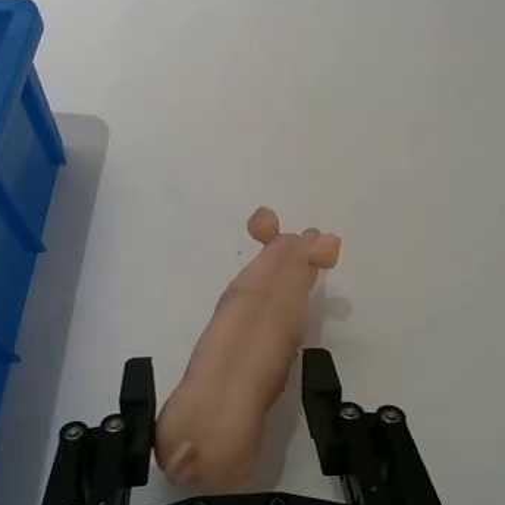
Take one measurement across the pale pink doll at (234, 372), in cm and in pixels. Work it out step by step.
True size ≈ 8.5 cm
Opposite edges: (189, 485), (290, 233)
Size in the image = sqrt((290 - 189)^2 + (485 - 233)^2) = 271 px
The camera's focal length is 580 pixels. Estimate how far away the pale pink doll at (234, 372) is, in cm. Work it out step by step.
Depth = focal length * true size / size in the image = 580 * 8.5 / 271 = 18.2 cm
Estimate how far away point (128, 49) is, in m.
0.313
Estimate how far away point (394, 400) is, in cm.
20.1
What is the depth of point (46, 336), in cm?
22.1
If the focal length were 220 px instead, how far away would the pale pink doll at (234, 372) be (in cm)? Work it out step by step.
Depth = focal length * true size / size in the image = 220 * 8.5 / 271 = 6.9 cm
